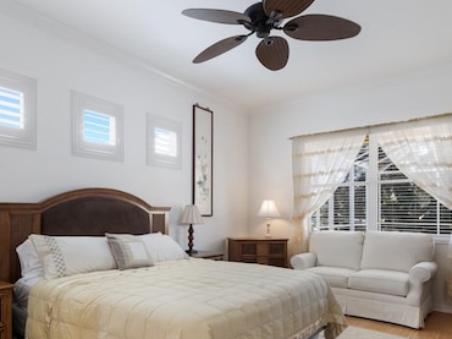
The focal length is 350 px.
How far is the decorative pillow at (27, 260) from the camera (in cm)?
299.6
